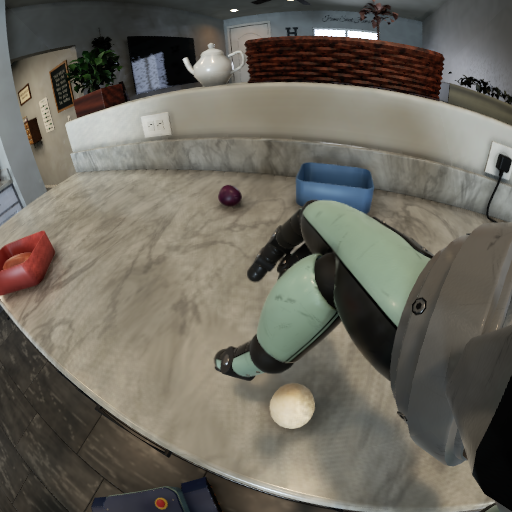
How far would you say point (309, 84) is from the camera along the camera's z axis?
50.0 cm

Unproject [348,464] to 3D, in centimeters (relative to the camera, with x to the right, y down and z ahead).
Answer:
(8.6, 19.3, 17.3)

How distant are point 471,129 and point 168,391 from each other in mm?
756

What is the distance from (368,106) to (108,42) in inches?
144.48

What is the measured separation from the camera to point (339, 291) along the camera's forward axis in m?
0.08

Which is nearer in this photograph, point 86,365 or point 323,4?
point 86,365

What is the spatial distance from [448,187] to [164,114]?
809 millimetres

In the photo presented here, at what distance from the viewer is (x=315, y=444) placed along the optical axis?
19.4cm

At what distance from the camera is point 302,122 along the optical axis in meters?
0.56

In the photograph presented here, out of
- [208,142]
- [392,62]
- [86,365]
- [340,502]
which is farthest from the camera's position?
[208,142]

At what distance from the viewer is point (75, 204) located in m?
0.66

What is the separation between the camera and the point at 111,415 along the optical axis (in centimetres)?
96.8

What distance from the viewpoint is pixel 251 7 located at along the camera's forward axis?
3.39 meters

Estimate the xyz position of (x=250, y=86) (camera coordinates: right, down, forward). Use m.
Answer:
(-0.014, -0.421, 0.547)

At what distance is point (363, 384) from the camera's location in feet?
0.78

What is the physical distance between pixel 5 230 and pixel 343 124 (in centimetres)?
112.6

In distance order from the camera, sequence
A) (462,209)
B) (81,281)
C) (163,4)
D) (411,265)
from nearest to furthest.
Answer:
1. (411,265)
2. (81,281)
3. (462,209)
4. (163,4)

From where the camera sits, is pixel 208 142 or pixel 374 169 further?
pixel 208 142

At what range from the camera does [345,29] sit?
11.886 feet

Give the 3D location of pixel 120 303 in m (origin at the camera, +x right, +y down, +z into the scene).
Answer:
(-0.204, 0.071, 0.347)

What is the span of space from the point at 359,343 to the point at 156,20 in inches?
193.05

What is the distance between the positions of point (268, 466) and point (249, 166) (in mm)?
658

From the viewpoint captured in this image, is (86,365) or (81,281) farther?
(81,281)
